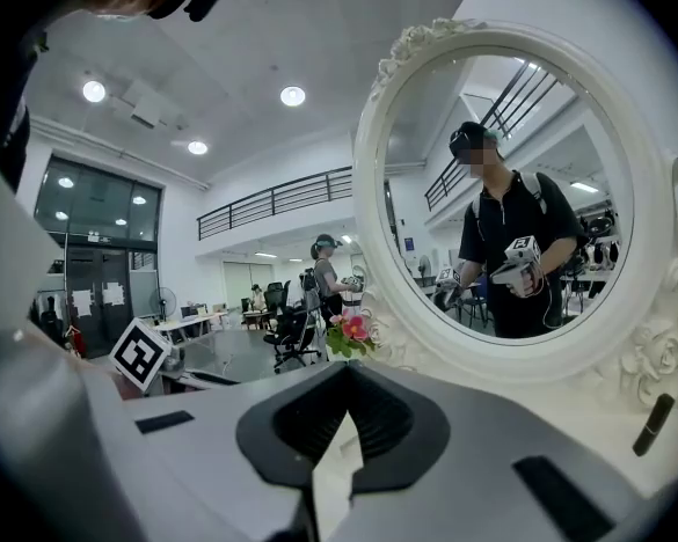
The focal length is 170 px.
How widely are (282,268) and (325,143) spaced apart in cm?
372.7

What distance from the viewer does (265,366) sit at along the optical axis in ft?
7.042

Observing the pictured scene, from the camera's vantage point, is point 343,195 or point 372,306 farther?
point 343,195

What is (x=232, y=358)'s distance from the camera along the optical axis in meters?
2.479

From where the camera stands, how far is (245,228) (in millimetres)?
4229

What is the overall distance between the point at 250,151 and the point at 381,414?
5805mm

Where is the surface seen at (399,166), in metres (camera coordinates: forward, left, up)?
(4.364, -1.661, 2.957)

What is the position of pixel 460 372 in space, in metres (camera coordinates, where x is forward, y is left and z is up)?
(0.227, -0.199, -0.167)

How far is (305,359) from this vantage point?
7.137 ft

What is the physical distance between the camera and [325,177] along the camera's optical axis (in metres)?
3.923

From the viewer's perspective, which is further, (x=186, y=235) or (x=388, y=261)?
(x=186, y=235)

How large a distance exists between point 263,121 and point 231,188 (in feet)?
6.819

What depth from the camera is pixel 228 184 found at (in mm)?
4478

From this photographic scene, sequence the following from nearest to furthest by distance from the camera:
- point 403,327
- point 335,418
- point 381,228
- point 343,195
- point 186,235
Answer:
1. point 335,418
2. point 403,327
3. point 381,228
4. point 343,195
5. point 186,235

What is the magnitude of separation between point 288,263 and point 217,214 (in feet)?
8.519

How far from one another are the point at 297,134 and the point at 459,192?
4258 mm

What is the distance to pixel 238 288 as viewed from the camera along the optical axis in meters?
5.158

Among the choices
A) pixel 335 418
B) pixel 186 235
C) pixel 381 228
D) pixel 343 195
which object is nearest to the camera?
pixel 335 418

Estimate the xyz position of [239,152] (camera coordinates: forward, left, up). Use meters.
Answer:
(4.041, 2.796, 3.321)

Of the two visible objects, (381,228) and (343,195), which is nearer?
(381,228)

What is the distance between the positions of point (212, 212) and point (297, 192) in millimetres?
2803

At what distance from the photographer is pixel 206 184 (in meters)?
4.679

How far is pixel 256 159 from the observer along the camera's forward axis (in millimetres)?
4342
